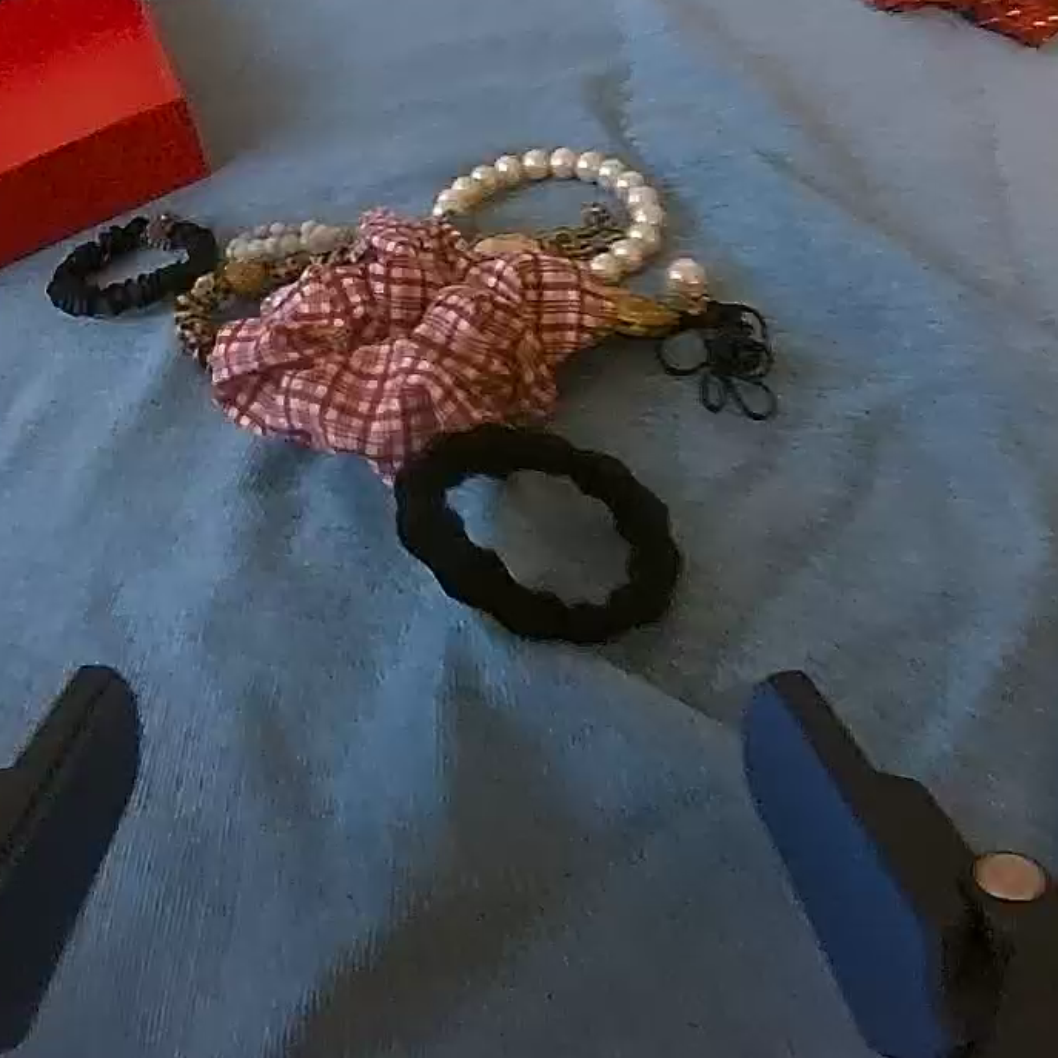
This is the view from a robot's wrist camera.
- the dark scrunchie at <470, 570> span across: 5.9 centimeters.
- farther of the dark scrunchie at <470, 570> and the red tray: The red tray.
